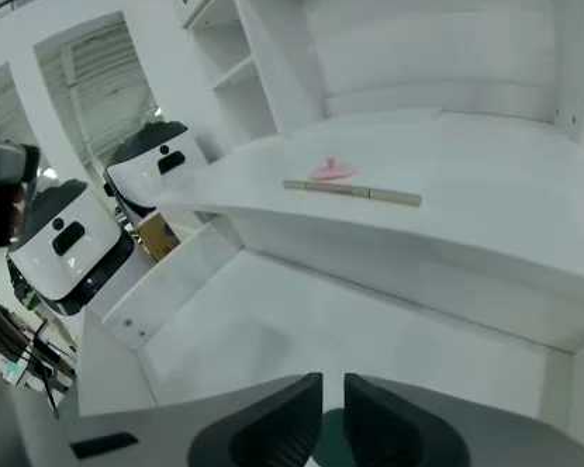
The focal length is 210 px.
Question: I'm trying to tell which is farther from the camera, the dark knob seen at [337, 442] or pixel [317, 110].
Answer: Pixel [317, 110] sits farther back.

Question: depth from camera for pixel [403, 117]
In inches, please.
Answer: About 17.7 inches from the camera.

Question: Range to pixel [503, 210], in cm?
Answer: Approximately 10.3 centimeters.

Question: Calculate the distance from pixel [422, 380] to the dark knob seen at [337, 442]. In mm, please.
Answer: Roughly 95 millimeters in a straight line.

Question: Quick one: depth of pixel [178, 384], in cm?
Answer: It's roughly 22.8 centimeters from the lens.

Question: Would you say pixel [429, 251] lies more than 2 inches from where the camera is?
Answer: Yes

